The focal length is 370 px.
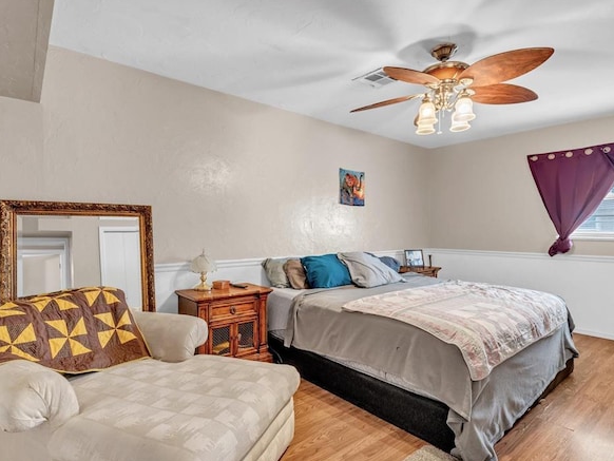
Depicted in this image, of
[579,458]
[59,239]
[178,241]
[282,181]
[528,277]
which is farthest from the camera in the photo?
[528,277]

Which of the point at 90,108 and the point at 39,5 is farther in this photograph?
the point at 90,108

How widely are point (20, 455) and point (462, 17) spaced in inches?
118

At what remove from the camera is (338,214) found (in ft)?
13.8

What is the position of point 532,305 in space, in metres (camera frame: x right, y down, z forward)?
(1.54, 0.51, 2.55)

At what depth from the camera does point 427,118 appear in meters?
2.43

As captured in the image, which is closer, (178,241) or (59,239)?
(59,239)

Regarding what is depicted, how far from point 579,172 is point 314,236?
294 cm

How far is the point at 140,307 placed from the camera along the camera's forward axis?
2.66 m

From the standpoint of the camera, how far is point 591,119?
4035mm

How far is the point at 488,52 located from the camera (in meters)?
2.51

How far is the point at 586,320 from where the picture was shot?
13.5 feet

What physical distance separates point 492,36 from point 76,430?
2.93 metres

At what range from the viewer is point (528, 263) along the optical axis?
4.50 meters

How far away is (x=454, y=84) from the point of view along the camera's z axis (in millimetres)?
2416

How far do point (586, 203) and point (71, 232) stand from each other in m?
4.82

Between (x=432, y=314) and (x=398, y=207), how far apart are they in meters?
2.93

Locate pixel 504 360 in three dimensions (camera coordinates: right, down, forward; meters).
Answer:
(1.08, 0.71, 2.03)

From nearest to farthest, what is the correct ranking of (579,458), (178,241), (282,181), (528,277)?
(579,458), (178,241), (282,181), (528,277)

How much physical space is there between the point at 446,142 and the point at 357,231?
6.34 ft

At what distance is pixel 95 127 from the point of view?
2.55 metres

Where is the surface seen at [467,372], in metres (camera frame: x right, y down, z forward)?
(0.80, 0.71, 1.83)

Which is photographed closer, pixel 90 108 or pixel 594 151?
pixel 90 108
